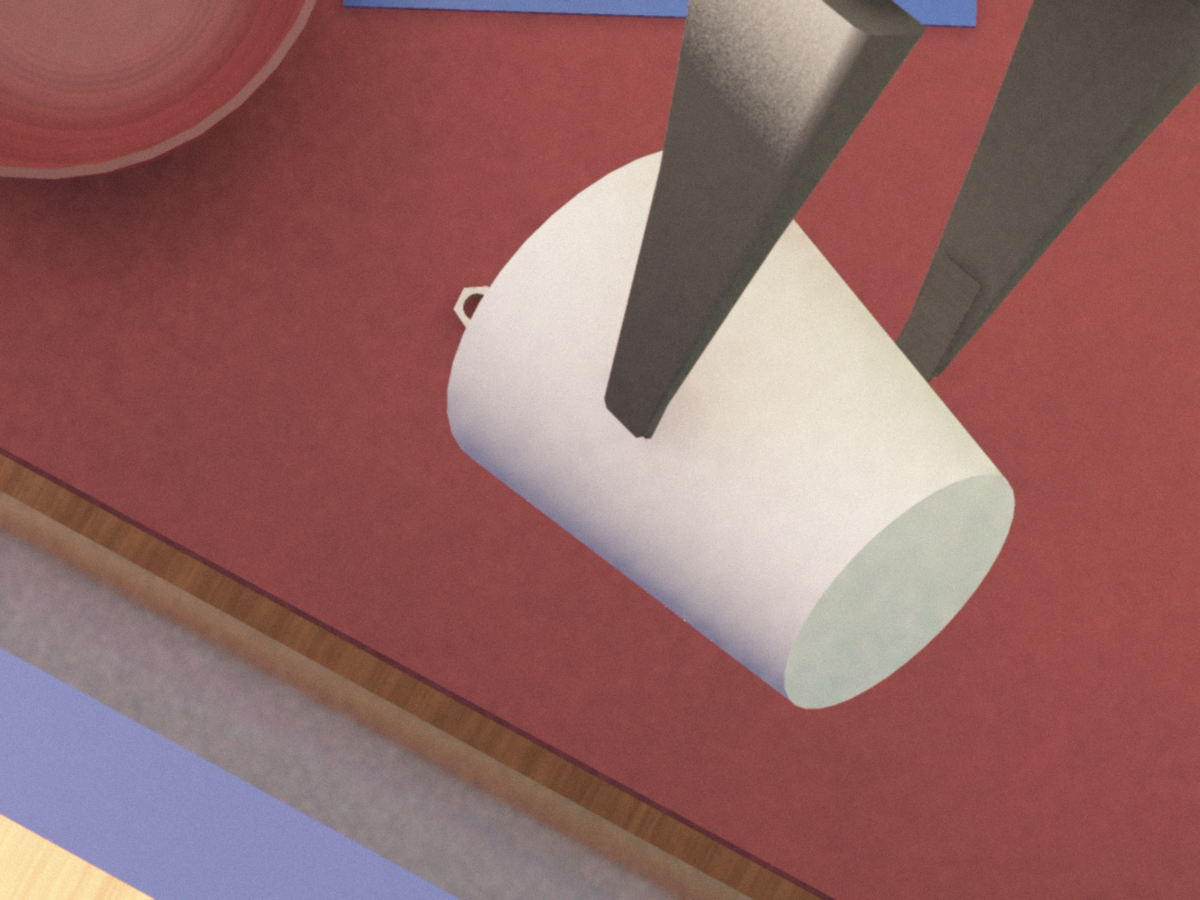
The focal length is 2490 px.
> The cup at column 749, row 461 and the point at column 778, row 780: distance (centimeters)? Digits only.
29.3
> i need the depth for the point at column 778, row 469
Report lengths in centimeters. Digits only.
49.2
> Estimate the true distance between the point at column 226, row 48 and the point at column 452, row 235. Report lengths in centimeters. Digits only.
9.2
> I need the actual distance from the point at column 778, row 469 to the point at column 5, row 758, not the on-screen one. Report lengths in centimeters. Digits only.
19.2
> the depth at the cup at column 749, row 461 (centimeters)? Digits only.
49.5
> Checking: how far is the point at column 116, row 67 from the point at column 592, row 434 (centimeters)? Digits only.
34.2
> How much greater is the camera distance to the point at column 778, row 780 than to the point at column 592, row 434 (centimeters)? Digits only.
25.8
